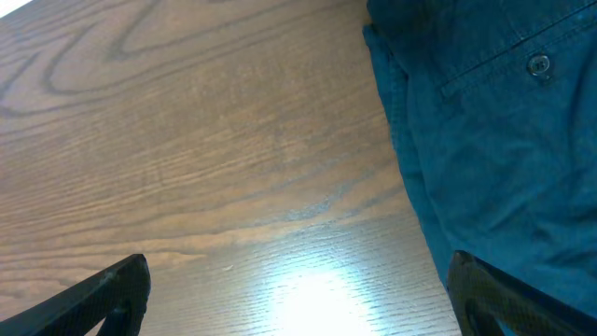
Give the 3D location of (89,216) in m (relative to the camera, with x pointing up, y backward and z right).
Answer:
(-0.059, -0.358, -0.246)

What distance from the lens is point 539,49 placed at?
0.718ft

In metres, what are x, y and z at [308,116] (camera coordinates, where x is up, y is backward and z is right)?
(0.048, -0.287, 0.012)

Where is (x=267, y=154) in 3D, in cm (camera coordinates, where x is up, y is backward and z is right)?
(1.2, -29.8, -2.8)

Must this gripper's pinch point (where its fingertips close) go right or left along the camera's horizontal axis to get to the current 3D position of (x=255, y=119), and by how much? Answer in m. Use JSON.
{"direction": "left", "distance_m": 0.040}

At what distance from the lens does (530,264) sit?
0.231 metres

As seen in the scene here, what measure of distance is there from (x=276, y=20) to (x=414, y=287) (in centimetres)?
27.8

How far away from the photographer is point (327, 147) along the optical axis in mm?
283

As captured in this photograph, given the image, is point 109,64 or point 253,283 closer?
point 253,283

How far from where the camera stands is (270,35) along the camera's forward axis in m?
0.293

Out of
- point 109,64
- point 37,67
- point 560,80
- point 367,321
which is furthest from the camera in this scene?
point 37,67

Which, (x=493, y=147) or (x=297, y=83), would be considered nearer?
(x=493, y=147)

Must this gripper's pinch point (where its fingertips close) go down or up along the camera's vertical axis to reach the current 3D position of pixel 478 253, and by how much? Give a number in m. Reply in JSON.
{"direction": "down", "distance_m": 0.034}

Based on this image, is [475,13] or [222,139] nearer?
[475,13]

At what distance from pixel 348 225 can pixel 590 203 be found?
17.9 centimetres

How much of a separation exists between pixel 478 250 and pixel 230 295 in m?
0.235

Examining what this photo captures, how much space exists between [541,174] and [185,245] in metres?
0.330

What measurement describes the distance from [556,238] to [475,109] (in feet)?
0.372

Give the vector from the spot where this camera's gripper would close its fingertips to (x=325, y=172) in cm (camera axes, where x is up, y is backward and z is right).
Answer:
(3.0, -19.0, 2.8)

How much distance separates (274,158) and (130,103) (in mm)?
181

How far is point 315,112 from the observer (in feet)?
0.935

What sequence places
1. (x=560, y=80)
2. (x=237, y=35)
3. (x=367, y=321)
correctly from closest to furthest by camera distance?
1. (x=560, y=80)
2. (x=367, y=321)
3. (x=237, y=35)

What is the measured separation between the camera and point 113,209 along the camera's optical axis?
0.348m

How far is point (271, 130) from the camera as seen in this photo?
296mm

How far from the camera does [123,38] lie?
0.336m

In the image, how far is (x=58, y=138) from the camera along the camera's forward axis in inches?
14.37

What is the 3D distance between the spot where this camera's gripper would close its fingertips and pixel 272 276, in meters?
0.221
